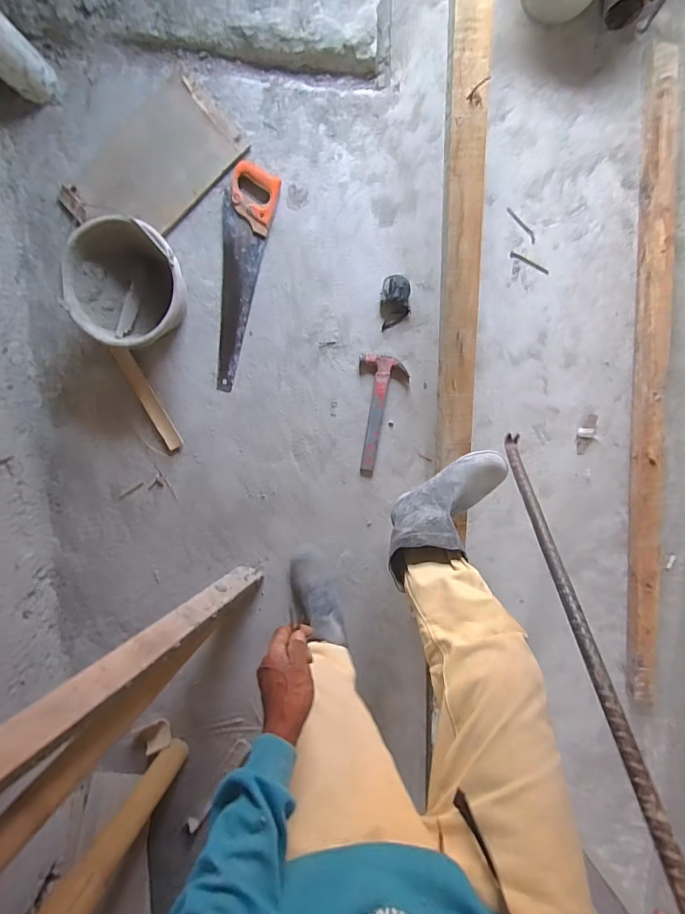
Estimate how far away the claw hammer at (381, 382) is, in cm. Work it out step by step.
Edge pixels: (369, 354), (371, 477)
Real span across the line of sight ≈ 30.0 cm
Span in pixels = √((371 - 369)² + (477 - 354)²) = 123 px
Focal length ≈ 430 px
Distance from the camera = focal length · real span / span in pixels = 430 · 30.0 / 123 = 104.9 cm
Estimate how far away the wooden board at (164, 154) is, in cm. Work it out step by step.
Edge pixels: (205, 92), (76, 224)
Real span across the line of sight ≈ 41.0 cm
Span in pixels = √((205 - 76)² + (224 - 92)²) = 185 px
Distance from the camera = focal length · real span / span in pixels = 430 · 41.0 / 185 = 95.3 cm
